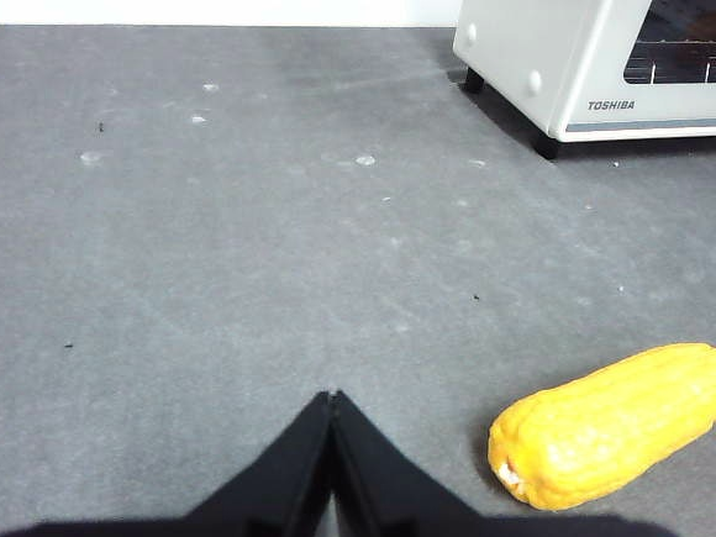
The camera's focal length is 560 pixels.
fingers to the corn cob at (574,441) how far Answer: 122 mm.
